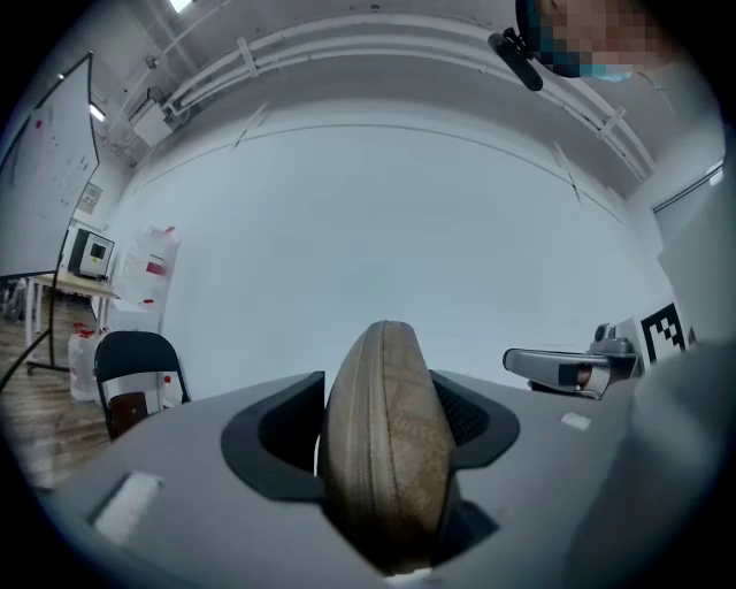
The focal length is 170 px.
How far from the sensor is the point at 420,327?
0.57 m

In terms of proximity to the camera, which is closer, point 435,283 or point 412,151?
point 435,283

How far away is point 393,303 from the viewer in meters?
0.59

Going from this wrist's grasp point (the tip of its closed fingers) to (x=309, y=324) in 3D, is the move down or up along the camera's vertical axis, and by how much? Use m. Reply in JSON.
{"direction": "down", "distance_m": 0.061}

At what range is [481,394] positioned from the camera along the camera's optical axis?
6.5cm

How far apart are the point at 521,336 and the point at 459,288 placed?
332 millimetres

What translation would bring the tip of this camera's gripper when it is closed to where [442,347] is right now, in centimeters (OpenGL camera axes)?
(24.0, -13.7, -44.6)

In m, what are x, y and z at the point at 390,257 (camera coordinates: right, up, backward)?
(0.074, 0.129, -0.617)

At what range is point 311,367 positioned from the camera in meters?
0.56

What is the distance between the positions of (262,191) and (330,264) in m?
0.56

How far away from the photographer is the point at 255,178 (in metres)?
0.73

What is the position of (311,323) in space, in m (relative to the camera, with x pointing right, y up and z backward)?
(-0.208, -0.110, -0.590)

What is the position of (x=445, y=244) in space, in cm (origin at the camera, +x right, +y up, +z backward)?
(28.7, 18.3, -61.4)

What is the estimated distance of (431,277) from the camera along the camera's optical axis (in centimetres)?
59.7

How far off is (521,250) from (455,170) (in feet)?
1.54

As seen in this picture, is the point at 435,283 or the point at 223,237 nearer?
the point at 435,283

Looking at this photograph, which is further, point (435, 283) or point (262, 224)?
point (262, 224)

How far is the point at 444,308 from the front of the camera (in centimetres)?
57.7

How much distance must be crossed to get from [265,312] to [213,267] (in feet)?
1.30

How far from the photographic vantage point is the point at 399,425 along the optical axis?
6.0cm

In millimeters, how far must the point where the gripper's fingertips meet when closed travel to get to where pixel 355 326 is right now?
479

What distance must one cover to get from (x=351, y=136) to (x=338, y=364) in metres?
1.10

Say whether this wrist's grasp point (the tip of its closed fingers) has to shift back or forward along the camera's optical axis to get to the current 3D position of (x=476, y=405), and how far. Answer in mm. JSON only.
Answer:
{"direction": "back", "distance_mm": 49}

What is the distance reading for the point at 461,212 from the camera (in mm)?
633

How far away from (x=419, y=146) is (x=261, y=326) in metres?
1.10
